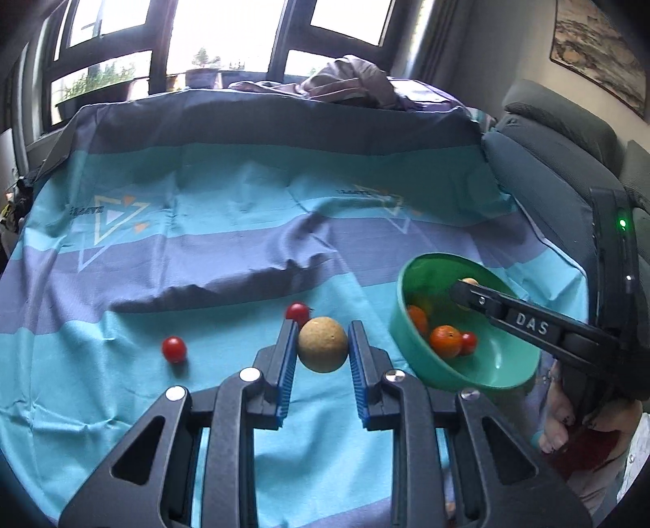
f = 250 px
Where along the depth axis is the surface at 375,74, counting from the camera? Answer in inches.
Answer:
19.9 inches
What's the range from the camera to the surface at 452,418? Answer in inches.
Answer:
2.4 inches
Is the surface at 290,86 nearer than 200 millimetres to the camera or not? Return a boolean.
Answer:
false
